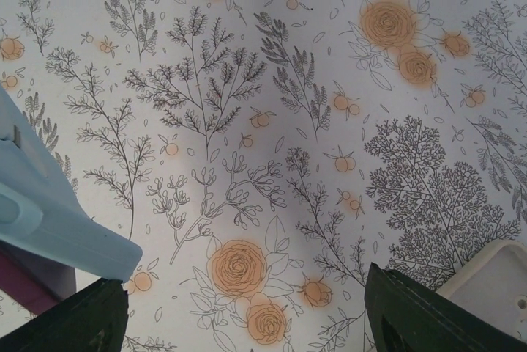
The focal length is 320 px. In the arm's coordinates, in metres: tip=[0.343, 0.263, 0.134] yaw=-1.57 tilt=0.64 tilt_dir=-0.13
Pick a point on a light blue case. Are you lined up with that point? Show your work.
Light blue case: pixel (3, 188)
Going straight down, the gripper lands at: (238, 261)
Gap right in the image: about -0.054 m
Gap up in the image: about 0.026 m
Image right, in the arm's axes = (cos(yaw), sin(yaw)) = (cos(-1.57), sin(-1.57)) = (0.001, -1.000)
Image up, in the arm's axes = (-sin(yaw), cos(yaw)) = (1.000, 0.001)
Move = gap right * image right + gap up * image up = -0.054 * (0.001, -1.000) + 0.026 * (1.000, 0.001) = (0.026, 0.054) m
Goal = tip + move = (0.343, 0.263) + (0.026, 0.054) = (0.369, 0.317) m
Length of the move = sqrt(0.026^2 + 0.054^2) = 0.060 m
Lined up (within 0.02 m)? 0.060 >= 0.02, so no
